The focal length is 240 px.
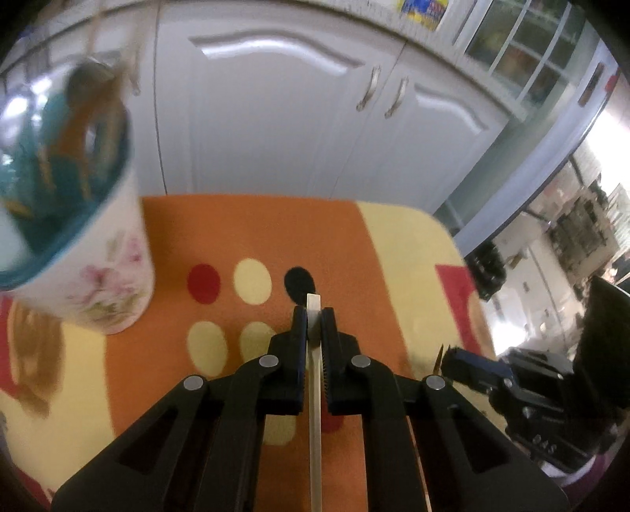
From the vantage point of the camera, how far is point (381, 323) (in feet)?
0.68

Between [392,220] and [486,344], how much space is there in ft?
0.66

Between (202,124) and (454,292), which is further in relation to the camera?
(202,124)

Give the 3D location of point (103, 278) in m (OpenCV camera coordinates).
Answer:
(-0.102, 0.010, 0.087)

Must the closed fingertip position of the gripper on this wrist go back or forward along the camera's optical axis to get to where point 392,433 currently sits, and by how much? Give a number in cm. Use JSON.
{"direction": "back", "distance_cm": 8.3}

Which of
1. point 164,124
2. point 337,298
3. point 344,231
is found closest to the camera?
point 337,298

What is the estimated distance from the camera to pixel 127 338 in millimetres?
138

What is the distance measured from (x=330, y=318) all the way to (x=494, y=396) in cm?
12.1

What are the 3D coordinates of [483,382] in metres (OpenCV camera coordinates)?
(0.109, 0.079, 0.110)

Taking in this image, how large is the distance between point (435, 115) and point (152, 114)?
62.3 centimetres

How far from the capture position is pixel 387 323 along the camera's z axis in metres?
0.21

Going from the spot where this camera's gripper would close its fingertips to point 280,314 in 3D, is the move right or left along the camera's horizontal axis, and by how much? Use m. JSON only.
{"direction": "left", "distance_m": 0.025}

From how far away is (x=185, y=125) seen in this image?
383mm

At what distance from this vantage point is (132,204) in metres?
0.10

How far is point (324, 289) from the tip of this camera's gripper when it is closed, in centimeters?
8.2

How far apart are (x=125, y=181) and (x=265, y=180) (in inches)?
19.91

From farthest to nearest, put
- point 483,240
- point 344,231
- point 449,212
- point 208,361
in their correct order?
point 449,212, point 483,240, point 344,231, point 208,361

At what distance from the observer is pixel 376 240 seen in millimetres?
262

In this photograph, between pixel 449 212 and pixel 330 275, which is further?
pixel 449 212

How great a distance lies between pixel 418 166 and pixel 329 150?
0.28 metres

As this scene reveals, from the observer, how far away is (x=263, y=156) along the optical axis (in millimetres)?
499

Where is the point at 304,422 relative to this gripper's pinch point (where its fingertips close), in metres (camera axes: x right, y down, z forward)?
(-0.005, 0.083, 0.016)

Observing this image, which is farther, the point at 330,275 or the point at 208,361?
the point at 330,275

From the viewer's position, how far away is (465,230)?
0.73 metres

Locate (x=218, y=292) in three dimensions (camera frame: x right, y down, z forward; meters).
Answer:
(-0.074, 0.027, 0.182)

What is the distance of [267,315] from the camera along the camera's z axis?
0.603 feet

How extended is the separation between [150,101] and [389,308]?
1.697 ft
